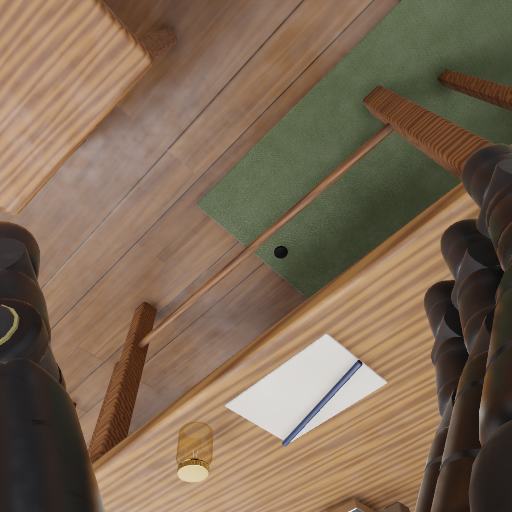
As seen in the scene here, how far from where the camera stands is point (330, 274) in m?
1.495

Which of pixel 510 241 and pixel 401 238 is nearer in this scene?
pixel 510 241

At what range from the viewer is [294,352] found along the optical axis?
71.7 cm

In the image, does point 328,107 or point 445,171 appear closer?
point 328,107

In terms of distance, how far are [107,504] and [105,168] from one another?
3.048 ft

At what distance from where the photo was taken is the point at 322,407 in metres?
0.778

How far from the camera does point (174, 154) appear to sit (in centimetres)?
123.7

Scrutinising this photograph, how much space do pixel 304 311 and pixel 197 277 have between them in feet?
2.833

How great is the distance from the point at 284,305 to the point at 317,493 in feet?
2.362

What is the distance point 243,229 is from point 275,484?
77.2 cm

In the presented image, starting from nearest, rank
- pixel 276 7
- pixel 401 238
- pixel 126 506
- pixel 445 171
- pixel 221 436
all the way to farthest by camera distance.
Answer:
pixel 401 238
pixel 221 436
pixel 126 506
pixel 276 7
pixel 445 171

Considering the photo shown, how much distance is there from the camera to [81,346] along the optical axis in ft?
5.375

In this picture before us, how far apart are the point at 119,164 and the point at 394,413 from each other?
103.4cm

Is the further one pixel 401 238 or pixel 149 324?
pixel 149 324

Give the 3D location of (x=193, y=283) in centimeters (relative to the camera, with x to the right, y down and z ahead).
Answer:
(-23.7, 10.4, 150.3)

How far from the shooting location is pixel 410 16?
1059mm

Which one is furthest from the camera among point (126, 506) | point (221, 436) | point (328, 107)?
point (328, 107)

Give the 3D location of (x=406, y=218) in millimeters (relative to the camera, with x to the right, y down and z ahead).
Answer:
(527, -131, 1386)

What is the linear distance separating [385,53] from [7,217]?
1.282m

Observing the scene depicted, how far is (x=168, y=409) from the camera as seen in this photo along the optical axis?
32.00 inches

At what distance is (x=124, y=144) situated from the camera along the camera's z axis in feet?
3.976

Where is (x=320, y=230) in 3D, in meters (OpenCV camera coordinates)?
(0.227, -0.090, 1.392)

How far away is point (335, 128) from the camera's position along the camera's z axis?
1206mm
